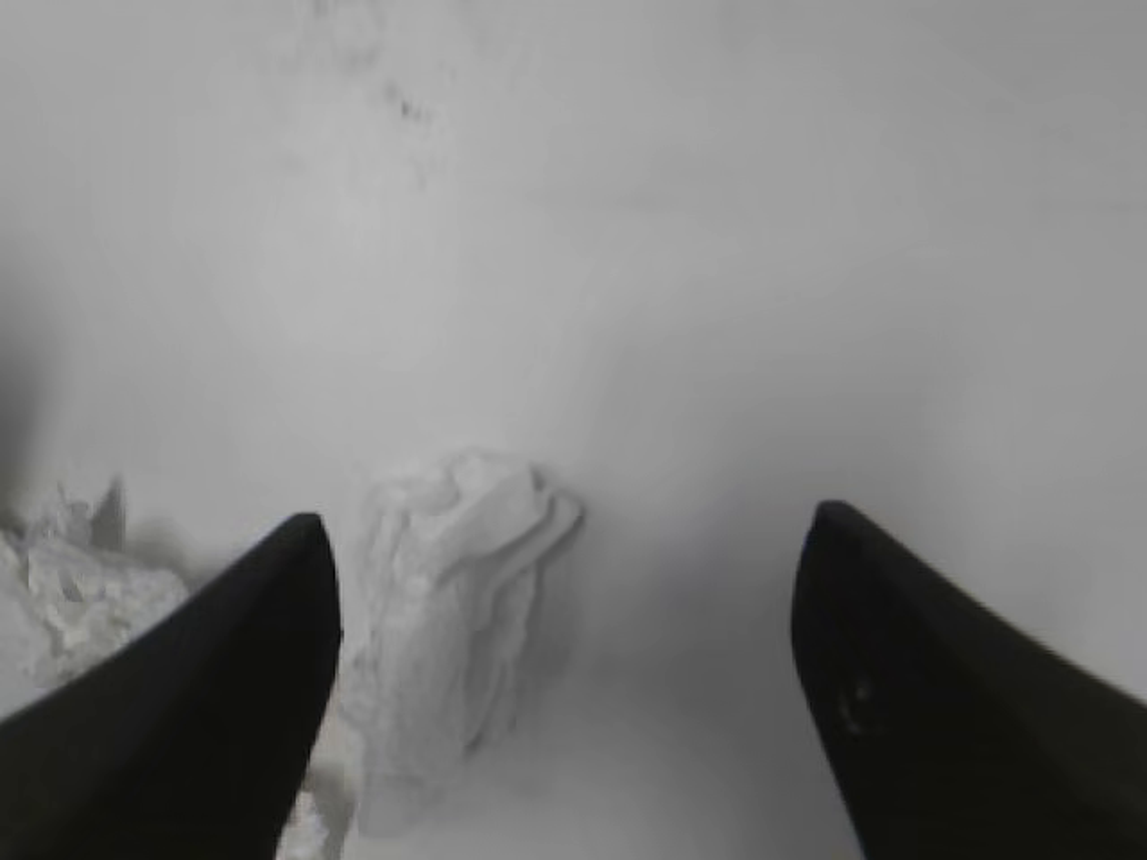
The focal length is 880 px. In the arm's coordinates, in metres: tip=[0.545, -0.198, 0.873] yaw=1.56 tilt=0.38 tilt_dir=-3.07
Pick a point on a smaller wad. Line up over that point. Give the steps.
Smaller wad: at (450, 627)
Spot straight below the gripper: (573, 498)
Error right in the image: about -0.026 m
Error up in the image: about -0.025 m
Image right, in the arm's axes = (cos(yaw), sin(yaw)) = (cos(1.56), sin(1.56)) = (0.011, 1.000)
Image up, in the arm's axes = (-sin(yaw), cos(yaw)) = (-1.000, 0.011)
Move = error right * image right + error up * image up = -0.026 * (0.011, 1.000) + (-0.025) * (-1.000, 0.011) = (0.025, -0.026) m
Goal = tip + move = (0.545, -0.198) + (0.025, -0.026) = (0.570, -0.224) m
Length of the move = sqrt(0.025^2 + (-0.026)^2) = 0.036 m
Lined up before moving (within 0.02 m)? 0.036 >= 0.02, so no
